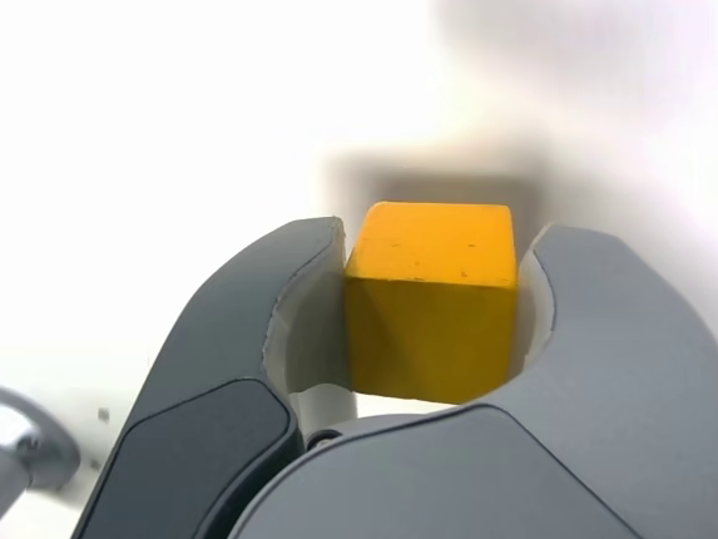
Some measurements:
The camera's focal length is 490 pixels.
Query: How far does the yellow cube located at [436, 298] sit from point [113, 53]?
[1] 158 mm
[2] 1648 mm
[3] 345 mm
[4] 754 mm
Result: [1]
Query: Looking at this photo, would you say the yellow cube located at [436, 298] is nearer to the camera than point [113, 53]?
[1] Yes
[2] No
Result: [1]
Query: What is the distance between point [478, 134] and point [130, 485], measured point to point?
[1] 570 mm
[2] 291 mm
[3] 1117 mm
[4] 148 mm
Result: [4]
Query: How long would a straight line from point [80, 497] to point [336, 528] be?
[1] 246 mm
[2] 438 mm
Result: [2]
